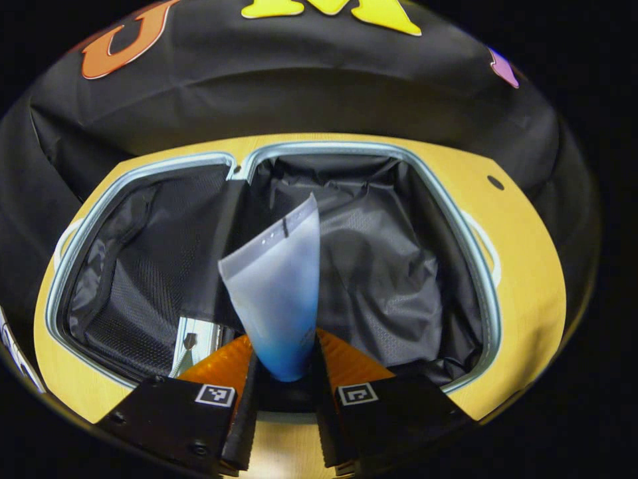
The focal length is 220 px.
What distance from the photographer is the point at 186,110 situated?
29.8 centimetres

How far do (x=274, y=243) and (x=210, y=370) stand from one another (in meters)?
0.08

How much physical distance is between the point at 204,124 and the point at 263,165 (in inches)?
10.25

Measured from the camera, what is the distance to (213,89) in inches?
10.78

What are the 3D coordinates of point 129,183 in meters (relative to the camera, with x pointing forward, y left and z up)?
(0.222, 0.290, 0.103)

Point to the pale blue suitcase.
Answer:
(487, 299)

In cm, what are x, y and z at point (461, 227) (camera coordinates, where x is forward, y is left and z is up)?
(17.4, -14.0, 1.4)

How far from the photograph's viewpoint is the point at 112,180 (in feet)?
1.00

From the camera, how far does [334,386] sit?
2.81 inches

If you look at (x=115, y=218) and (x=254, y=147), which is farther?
(x=254, y=147)

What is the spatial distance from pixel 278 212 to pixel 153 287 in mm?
168

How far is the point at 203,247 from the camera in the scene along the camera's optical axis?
0.499 ft

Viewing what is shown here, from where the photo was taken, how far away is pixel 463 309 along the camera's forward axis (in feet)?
0.50

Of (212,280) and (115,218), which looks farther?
(115,218)

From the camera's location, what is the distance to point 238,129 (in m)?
0.37

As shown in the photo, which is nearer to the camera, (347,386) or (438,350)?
(347,386)

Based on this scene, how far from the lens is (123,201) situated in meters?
0.21

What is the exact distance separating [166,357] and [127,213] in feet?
0.74

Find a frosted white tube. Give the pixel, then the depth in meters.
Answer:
[278, 286], 0.067 meters
